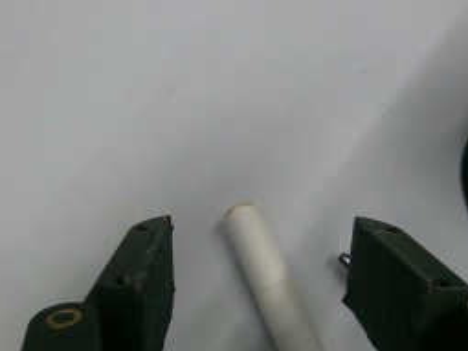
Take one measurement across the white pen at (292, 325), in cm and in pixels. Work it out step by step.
Actual span ≈ 1.3 cm
Endpoints: (270, 336), (310, 318)
Span in the image = sqrt((310 - 270)^2 + (336 - 318)^2) = 44 px
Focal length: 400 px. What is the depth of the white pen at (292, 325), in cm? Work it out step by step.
Distance = focal length * actual span / span in the image = 400 * 1.3 / 44 = 11.8 cm
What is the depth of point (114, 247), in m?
0.135
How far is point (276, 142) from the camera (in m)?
0.150
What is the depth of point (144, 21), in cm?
17.0
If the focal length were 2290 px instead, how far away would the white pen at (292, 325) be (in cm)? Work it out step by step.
Distance = focal length * actual span / span in the image = 2290 * 1.3 / 44 = 67.7 cm
